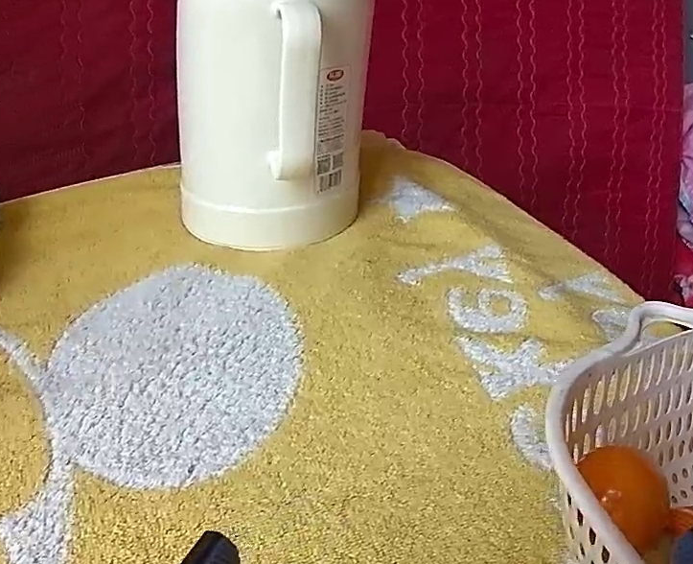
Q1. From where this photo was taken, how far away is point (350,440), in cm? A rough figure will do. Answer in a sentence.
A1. Seen from the camera, point (350,440) lies at a depth of 24 centimetres.

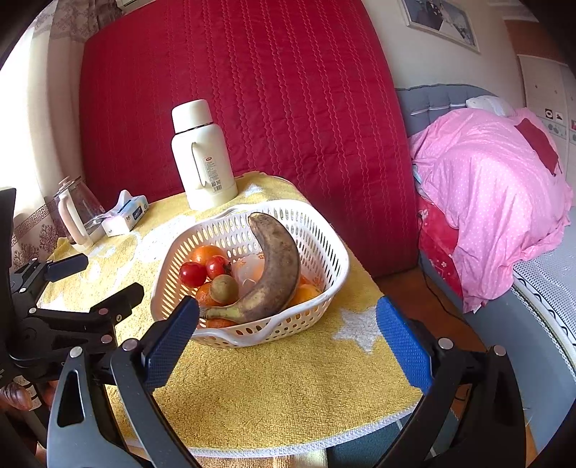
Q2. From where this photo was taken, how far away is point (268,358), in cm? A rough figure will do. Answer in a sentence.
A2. Seen from the camera, point (268,358) lies at a depth of 17 centimetres.

